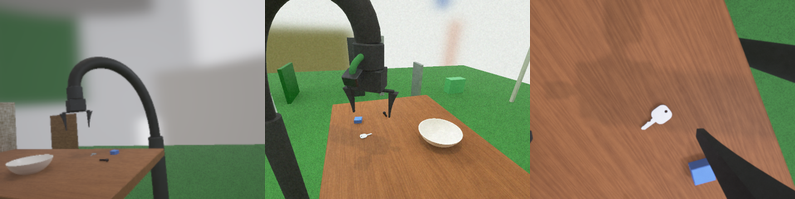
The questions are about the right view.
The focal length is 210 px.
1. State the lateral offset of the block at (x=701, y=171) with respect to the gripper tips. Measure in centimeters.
It comes to 10.4 cm right.
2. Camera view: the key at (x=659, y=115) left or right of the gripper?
Right, judging by the image.
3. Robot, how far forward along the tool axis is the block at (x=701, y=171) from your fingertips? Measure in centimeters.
10.9 cm or so.
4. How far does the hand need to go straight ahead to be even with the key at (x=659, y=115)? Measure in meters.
Around 0.119 m to go.
